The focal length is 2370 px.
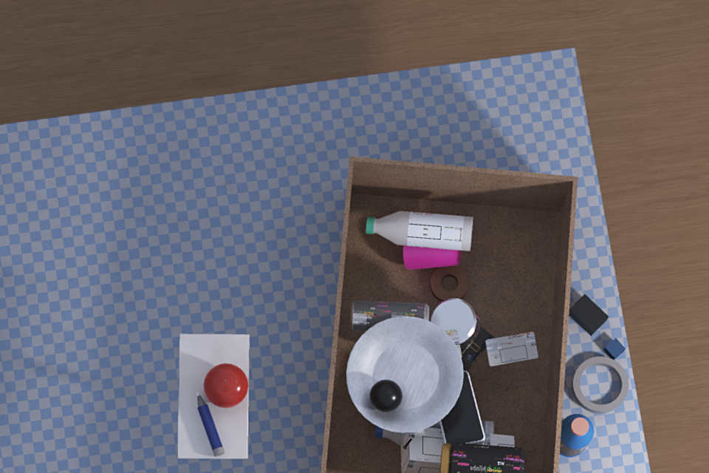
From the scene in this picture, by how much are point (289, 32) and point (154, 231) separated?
36.74 inches

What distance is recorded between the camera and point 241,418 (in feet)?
13.21

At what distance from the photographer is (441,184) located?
422.9 cm

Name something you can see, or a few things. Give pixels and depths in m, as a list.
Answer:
- ball (385, 395): 4.043 m
- marker (210, 427): 4.002 m

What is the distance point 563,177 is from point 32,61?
56.94 inches

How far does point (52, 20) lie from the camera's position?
510.9 centimetres

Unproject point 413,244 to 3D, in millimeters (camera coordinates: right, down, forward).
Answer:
(106, 15, 4209)

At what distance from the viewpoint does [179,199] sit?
433.4cm

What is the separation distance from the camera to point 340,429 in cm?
423.6

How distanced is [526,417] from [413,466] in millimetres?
275

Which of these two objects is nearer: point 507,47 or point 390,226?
point 390,226

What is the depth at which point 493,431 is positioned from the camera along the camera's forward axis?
424.2cm

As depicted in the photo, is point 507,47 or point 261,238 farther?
point 507,47

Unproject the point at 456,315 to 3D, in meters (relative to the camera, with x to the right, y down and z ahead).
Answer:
(0.177, 0.137, 4.141)

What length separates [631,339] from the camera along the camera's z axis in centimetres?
497.0

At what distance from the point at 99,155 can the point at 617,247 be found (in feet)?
4.05

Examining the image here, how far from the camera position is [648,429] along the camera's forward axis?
193.90 inches

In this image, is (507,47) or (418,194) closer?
(418,194)
